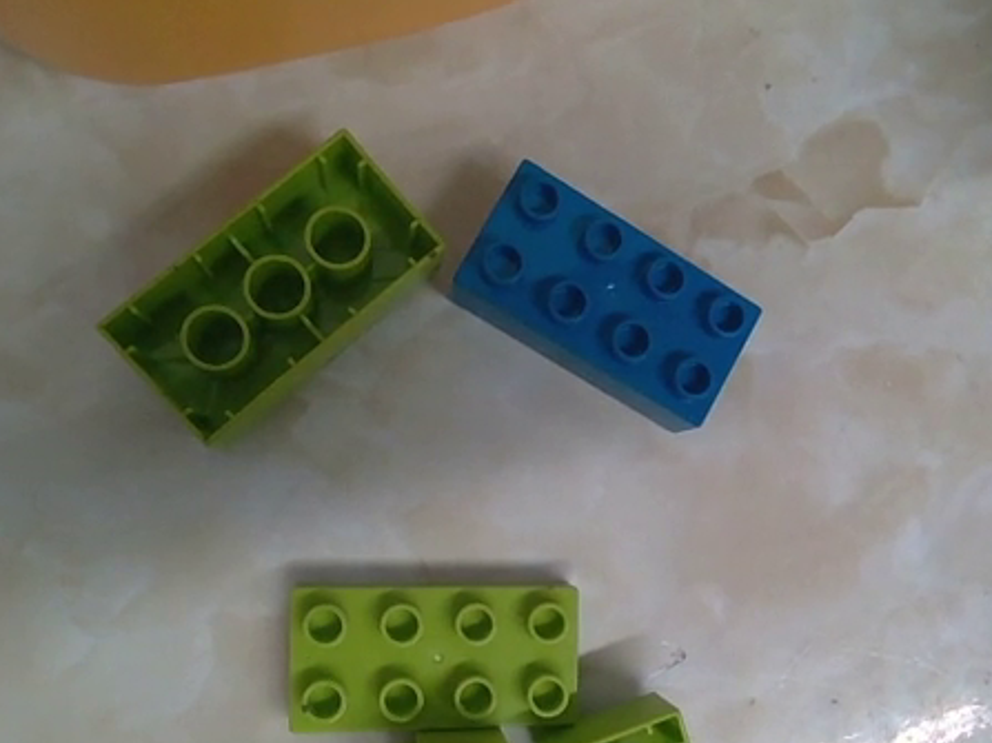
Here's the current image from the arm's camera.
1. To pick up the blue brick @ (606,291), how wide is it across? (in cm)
About 3.4 cm.
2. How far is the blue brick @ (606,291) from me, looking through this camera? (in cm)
Roughly 19.1 cm from the viewpoint.
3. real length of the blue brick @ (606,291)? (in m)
My estimate is 0.063 m.
